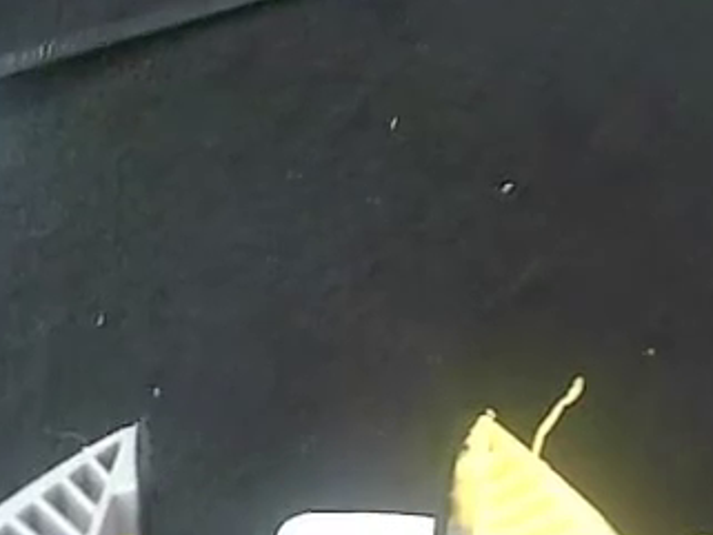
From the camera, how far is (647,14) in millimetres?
257

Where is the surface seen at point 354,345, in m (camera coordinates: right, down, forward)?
(0.000, 0.016, 0.206)

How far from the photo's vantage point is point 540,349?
0.216 metres

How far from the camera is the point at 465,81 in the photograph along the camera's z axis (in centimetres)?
23.7

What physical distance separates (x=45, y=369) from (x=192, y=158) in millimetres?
55

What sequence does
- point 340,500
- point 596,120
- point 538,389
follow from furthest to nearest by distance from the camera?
point 596,120, point 538,389, point 340,500

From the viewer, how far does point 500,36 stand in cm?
24.4

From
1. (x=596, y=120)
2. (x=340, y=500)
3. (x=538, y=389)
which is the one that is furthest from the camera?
(x=596, y=120)

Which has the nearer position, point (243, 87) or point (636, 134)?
point (243, 87)

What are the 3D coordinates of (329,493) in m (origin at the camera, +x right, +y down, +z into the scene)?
(-0.005, 0.044, 0.193)

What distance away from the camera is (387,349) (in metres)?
0.207

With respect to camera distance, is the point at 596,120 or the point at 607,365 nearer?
the point at 607,365

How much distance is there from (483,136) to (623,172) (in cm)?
3.3

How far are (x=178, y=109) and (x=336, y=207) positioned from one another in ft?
0.131

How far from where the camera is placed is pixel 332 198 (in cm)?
21.7

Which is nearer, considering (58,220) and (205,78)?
(58,220)

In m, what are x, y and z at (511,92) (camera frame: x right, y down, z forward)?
(0.035, -0.040, 0.239)

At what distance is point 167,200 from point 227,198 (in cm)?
1.3

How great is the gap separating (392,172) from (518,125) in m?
0.034

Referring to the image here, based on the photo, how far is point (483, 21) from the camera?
0.244 meters

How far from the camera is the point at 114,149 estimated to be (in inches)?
8.20

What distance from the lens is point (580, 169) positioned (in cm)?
23.6

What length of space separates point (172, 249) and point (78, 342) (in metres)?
0.027
